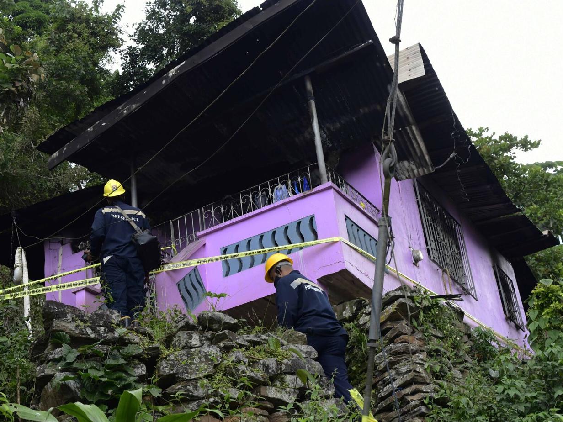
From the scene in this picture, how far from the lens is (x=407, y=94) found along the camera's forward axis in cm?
1108

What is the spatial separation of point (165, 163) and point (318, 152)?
315 centimetres

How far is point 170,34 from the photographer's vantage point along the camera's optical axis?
1877 cm

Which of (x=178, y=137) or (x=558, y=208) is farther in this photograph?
(x=558, y=208)

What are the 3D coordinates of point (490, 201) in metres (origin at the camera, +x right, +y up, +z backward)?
(4.26, 0.19, -14.83)

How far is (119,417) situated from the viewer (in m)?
4.67

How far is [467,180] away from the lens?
13785 millimetres

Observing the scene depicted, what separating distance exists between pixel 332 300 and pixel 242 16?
3978 mm

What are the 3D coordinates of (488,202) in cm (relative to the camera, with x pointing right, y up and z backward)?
(425, 17, -1489)

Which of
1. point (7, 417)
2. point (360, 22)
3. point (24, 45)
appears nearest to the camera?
point (7, 417)

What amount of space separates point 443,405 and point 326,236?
9.68 feet

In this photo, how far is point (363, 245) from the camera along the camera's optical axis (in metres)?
10.1

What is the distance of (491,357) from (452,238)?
5619 millimetres

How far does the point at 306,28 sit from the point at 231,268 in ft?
11.2

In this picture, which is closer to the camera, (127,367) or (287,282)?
(127,367)

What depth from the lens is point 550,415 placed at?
20.4 feet

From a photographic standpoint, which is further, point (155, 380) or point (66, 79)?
point (66, 79)

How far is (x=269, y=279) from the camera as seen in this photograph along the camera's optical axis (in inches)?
340

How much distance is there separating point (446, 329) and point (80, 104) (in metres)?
11.0

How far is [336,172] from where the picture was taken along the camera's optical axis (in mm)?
10885

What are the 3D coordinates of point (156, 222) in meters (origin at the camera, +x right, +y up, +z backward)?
(-2.26, -0.20, -13.08)

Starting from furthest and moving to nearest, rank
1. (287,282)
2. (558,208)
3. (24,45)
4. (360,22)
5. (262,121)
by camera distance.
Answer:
(558,208) > (24,45) > (262,121) > (360,22) > (287,282)

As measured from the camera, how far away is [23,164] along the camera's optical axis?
1452cm
